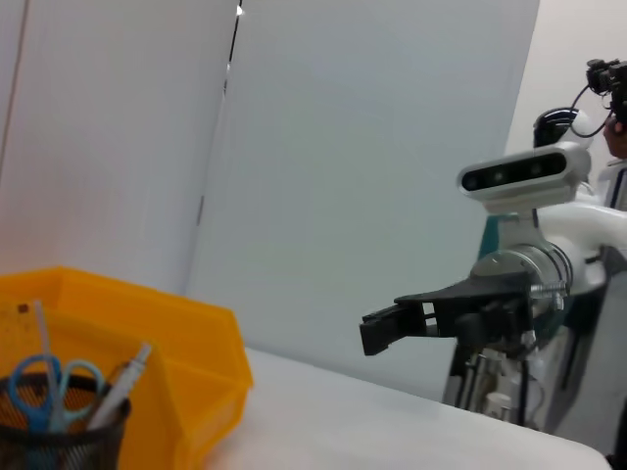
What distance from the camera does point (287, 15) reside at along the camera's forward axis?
2.705 feet

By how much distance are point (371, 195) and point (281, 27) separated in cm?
26.3

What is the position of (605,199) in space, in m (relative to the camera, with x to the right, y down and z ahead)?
(1.001, -0.128, 2.015)

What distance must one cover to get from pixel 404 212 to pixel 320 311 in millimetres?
182

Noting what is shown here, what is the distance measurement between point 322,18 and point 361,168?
8.31 inches

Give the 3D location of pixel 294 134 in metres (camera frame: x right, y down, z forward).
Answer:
(-0.017, -0.145, 0.836)

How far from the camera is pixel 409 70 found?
31.52 inches

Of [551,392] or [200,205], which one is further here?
[551,392]

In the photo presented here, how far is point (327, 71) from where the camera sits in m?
0.821

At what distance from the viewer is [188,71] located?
74.1 cm

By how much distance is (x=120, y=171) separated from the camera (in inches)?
25.50

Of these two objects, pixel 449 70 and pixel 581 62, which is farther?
pixel 581 62

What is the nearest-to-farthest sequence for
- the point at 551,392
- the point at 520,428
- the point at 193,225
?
the point at 520,428 < the point at 193,225 < the point at 551,392

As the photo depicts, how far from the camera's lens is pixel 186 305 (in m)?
0.550

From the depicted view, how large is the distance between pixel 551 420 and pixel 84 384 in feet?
6.292

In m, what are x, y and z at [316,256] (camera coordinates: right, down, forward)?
(0.015, 0.026, 0.842)

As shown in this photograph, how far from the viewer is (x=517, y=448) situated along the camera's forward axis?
693 millimetres

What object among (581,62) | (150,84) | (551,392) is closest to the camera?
(150,84)

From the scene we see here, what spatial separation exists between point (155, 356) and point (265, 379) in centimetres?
33.9

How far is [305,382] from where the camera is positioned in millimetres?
761

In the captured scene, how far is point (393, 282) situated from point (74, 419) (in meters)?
0.537

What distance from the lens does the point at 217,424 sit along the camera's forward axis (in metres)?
0.487

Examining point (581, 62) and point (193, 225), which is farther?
point (581, 62)
